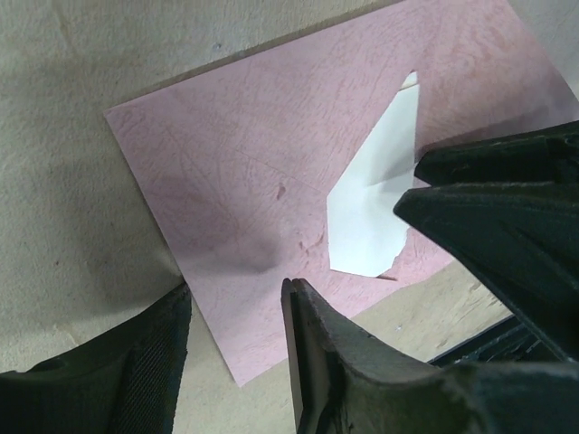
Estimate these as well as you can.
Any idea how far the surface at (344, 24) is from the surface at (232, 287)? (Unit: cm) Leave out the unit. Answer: 10.4
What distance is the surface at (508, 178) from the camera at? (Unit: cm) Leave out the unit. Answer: 15.4
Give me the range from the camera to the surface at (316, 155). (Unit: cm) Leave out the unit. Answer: 13.7
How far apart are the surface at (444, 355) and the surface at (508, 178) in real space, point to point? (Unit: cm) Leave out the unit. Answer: 29.2
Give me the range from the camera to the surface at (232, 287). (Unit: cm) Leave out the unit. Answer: 15.9
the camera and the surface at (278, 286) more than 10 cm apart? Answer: Yes
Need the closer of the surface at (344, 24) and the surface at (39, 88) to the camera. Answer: surface at (39, 88)
